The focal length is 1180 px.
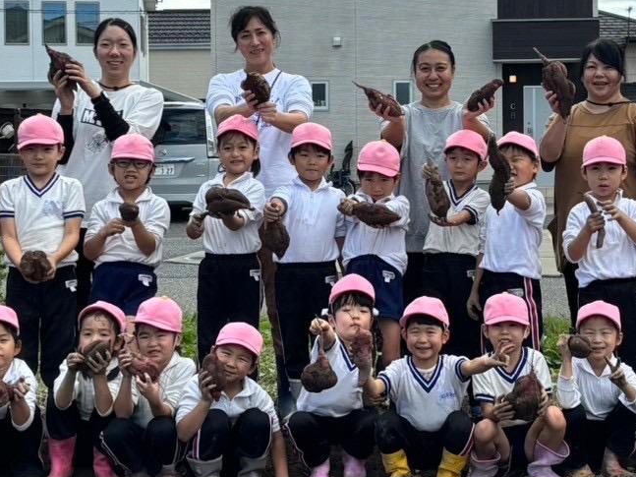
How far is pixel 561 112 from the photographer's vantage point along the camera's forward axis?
229 inches

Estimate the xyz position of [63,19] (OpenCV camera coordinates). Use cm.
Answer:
(-736, -636, 3440)

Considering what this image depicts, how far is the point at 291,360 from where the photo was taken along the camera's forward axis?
5806mm

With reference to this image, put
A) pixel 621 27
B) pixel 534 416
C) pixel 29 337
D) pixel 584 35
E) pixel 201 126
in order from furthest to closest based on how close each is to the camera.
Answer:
pixel 621 27, pixel 584 35, pixel 201 126, pixel 29 337, pixel 534 416

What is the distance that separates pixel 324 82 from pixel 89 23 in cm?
1028

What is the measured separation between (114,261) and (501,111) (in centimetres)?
2100

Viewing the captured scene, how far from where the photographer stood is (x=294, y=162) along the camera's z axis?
19.1 feet

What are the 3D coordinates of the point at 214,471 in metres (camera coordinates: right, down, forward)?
(-0.44, 1.00, 5.18)

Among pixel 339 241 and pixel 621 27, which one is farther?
pixel 621 27

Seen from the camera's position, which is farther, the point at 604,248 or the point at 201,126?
the point at 201,126

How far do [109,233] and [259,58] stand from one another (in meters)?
1.16

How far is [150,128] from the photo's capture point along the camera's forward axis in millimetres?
5957

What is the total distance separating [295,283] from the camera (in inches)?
226

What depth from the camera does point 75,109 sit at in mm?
5948

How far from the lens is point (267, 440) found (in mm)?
5126

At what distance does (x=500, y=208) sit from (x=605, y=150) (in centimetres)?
61

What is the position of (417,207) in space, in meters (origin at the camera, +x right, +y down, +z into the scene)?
(0.50, -0.16, 5.86)

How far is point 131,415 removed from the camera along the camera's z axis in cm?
515

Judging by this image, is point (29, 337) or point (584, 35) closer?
point (29, 337)

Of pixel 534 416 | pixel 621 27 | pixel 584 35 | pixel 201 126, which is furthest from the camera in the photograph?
pixel 621 27

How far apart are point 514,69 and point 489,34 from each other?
98 centimetres

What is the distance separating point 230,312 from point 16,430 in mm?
1088

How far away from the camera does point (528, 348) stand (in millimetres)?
5210
